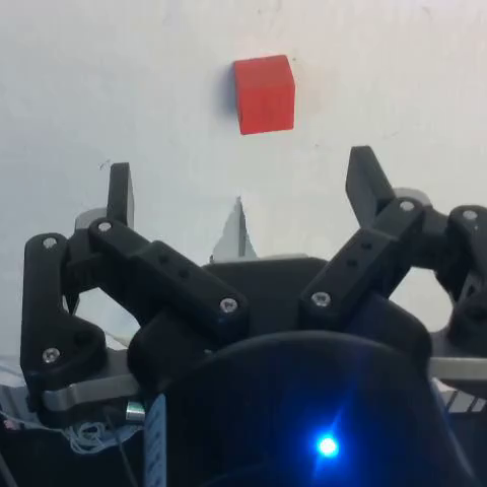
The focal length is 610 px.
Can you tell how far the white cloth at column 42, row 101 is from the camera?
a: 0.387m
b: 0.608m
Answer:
b
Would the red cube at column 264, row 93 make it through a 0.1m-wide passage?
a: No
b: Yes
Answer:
b
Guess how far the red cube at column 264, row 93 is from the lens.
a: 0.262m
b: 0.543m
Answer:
b
